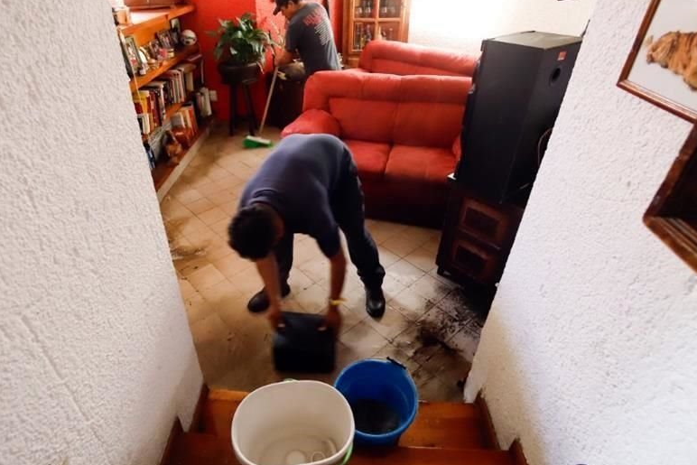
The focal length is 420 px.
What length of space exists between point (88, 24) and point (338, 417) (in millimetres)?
1186

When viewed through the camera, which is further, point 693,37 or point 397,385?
point 397,385

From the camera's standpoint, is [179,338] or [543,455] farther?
[179,338]

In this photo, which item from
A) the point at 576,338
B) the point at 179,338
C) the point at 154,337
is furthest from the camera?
the point at 179,338

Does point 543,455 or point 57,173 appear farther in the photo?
point 543,455

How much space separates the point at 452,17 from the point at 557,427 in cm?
470

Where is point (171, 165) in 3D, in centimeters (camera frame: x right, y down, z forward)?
(-145, -54, 333)

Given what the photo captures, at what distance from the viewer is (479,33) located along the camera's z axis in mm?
4717

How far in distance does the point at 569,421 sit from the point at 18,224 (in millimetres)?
1167

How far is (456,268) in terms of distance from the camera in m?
2.30

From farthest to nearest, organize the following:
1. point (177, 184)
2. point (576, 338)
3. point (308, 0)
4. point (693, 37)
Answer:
1. point (308, 0)
2. point (177, 184)
3. point (576, 338)
4. point (693, 37)

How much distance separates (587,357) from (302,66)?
3652mm

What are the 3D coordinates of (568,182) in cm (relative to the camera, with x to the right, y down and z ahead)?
(52, -12, 101)

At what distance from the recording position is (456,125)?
2.98 m

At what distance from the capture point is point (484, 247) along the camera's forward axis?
2.11 m

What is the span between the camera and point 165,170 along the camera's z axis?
3266 millimetres

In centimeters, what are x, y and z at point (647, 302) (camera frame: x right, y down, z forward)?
(51, 12, 74)

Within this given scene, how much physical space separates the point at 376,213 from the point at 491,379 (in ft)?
5.30

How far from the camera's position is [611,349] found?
84cm

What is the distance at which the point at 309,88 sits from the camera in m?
3.23

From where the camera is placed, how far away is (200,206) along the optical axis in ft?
10.1

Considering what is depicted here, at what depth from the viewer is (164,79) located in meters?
3.41

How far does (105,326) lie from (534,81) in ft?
5.38
